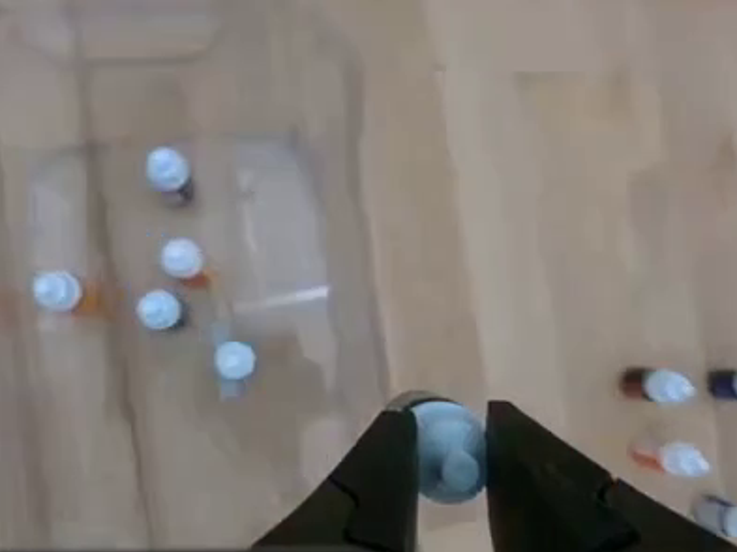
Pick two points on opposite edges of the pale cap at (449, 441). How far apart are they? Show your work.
Physical size: about 1.9 cm
Endpoints: (445, 400), (456, 504)
Apparent size = sqrt((456 - 445)^2 + (504 - 400)^2) = 105 px
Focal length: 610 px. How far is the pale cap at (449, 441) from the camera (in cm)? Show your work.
Depth = focal length * physical size / apparent size = 610 * 1.9 / 105 = 11.0 cm
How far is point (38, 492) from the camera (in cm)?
29.4
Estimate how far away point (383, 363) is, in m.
0.330
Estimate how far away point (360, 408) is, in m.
0.326
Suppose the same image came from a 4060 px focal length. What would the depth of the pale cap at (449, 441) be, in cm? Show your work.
Depth = focal length * physical size / apparent size = 4060 * 1.9 / 105 = 73.5 cm
